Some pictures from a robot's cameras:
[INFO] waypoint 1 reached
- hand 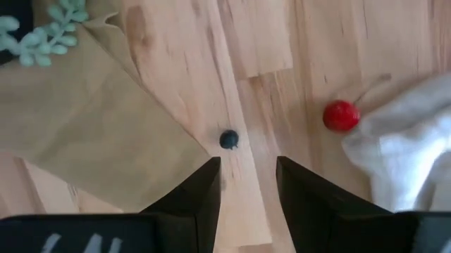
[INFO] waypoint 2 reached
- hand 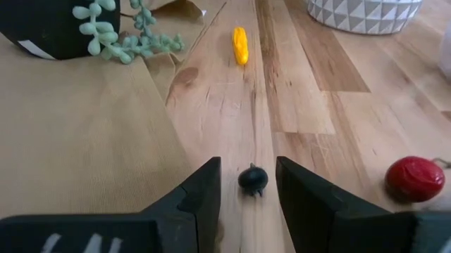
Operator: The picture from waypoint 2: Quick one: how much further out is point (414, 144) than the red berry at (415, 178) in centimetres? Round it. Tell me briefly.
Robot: The gap is 4 cm.
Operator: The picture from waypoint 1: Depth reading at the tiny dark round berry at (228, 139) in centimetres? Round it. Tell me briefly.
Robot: It's roughly 17 cm from the lens.
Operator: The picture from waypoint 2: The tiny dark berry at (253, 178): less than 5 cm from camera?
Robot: No.
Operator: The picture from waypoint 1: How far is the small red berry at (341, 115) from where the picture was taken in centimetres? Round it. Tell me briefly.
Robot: It's about 15 cm away.
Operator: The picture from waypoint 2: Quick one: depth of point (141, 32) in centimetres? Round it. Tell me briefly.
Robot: It's about 24 cm away.
